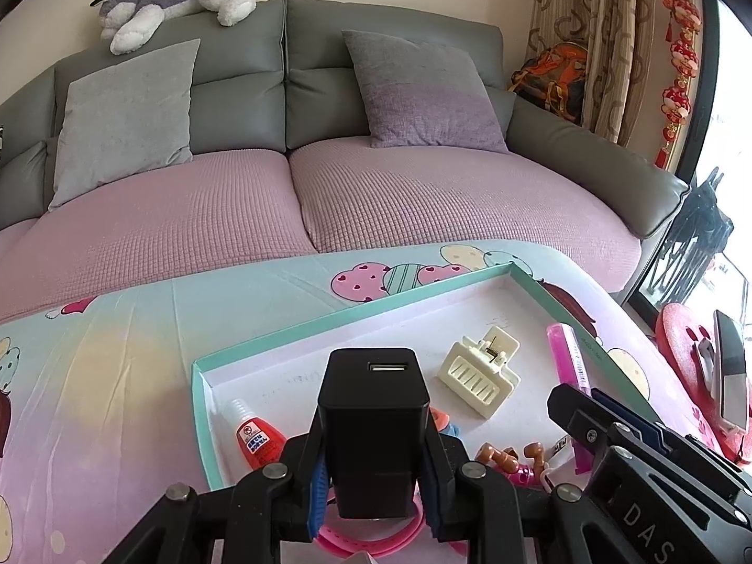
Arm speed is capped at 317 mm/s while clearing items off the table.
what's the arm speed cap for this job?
317 mm/s
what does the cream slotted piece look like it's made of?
It looks like molded plastic.
Tell me how far into the scene the red glue bottle near (255, 437) sits, measured from the camera. In inches, please. No need to be exact.
7in
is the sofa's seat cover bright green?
no, it's dusty pink
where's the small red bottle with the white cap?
in the tray, left side
Does the black USB charger near (373, 418) measure less than 1.7in from side to side?
yep
